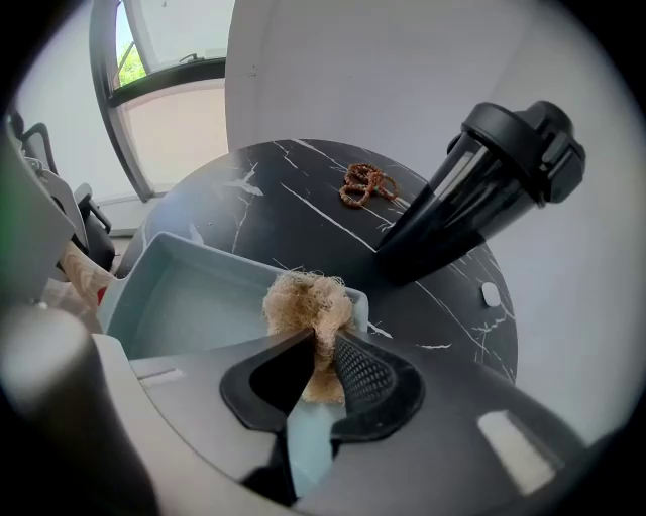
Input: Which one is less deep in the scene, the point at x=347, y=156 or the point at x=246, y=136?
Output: The point at x=347, y=156
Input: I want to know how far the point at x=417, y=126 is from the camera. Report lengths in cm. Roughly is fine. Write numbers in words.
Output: Fifty centimetres
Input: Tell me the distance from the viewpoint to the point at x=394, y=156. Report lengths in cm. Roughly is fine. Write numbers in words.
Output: Sixty-three centimetres
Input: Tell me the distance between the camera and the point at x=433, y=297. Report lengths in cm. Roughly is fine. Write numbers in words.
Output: Eighteen centimetres
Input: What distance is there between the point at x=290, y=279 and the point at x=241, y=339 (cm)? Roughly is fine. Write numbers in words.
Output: Seven centimetres
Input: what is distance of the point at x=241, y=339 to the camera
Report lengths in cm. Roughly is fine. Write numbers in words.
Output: Eleven centimetres
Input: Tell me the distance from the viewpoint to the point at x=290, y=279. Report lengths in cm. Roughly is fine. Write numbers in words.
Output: Twelve centimetres
